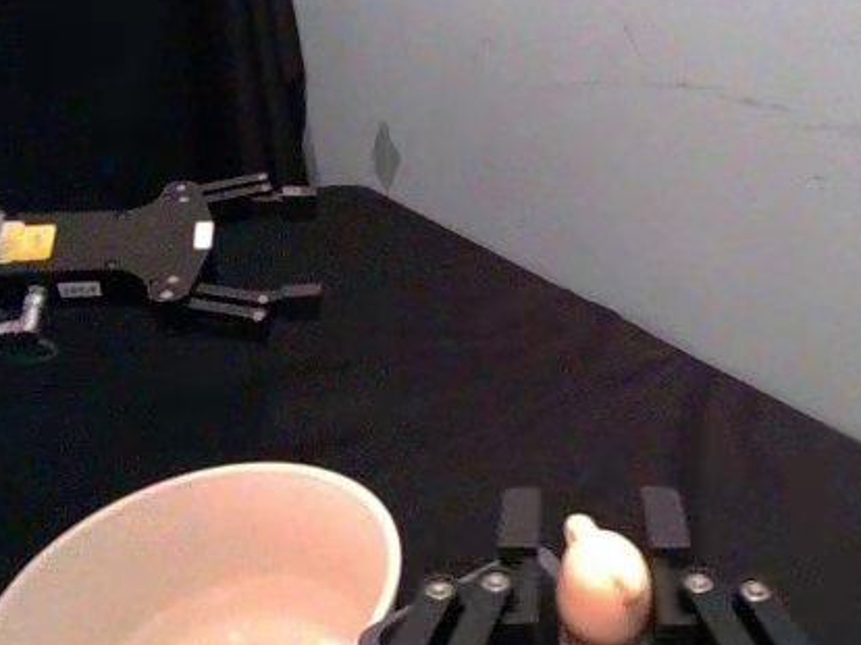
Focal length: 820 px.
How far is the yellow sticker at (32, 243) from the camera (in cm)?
36.3
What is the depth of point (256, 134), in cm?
101.1
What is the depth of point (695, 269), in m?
0.541
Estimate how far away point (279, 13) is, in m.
0.973
